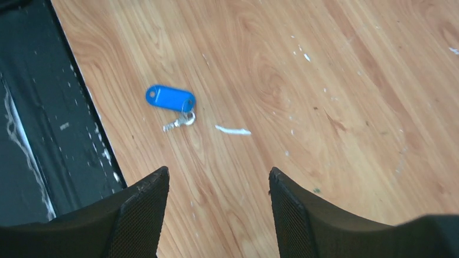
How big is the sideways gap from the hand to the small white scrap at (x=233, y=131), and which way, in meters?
right: 0.010 m
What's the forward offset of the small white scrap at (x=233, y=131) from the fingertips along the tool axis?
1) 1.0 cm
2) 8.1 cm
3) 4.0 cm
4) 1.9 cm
2) 8.1 cm
